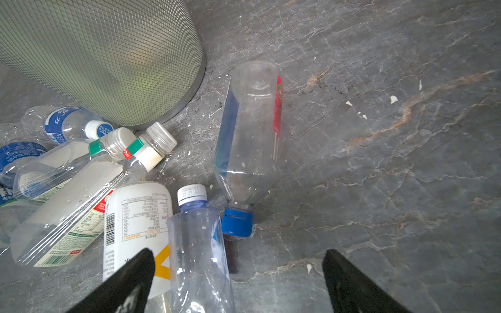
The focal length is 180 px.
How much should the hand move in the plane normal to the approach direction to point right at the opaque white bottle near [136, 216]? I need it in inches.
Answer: 3.9 in left, 1.5 in down
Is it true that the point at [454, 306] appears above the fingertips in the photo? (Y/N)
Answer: N
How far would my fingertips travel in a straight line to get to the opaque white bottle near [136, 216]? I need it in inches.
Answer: roughly 5.0 in
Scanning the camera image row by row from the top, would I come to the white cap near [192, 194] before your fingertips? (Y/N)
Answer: Y
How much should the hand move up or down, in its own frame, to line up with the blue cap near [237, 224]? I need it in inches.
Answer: 1.6 in down
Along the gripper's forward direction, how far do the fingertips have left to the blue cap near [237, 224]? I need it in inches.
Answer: roughly 2.3 in
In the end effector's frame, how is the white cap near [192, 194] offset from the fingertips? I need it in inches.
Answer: 1.9 in left, 1.3 in down, 3.6 in forward
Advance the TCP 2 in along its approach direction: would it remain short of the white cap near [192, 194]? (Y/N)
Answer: Y
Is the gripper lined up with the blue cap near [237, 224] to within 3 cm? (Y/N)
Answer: N
